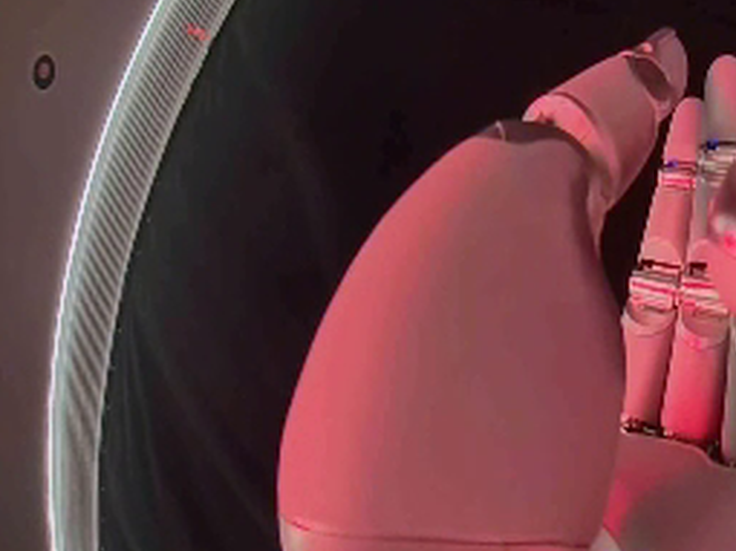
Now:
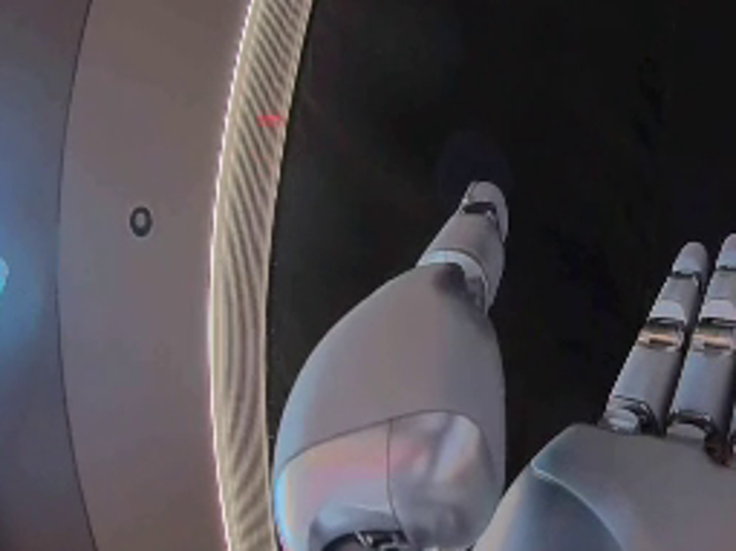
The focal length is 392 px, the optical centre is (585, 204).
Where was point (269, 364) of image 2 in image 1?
[126, 287]
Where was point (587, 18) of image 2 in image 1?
[527, 47]
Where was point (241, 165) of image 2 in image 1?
[154, 65]
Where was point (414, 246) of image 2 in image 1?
[298, 216]
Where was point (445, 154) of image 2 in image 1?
[354, 132]
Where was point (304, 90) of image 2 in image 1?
[239, 20]
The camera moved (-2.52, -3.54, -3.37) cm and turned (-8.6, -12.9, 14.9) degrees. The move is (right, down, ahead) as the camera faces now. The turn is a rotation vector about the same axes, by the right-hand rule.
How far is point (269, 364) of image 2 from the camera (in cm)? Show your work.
In image 1: (126, 287)
Lens distortion: too large to triangulate
Depth by eye ~ 110.5 cm
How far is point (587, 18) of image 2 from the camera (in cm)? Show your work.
In image 1: (527, 47)
Lens distortion: too large to triangulate
Depth by eye ~ 64.4 cm
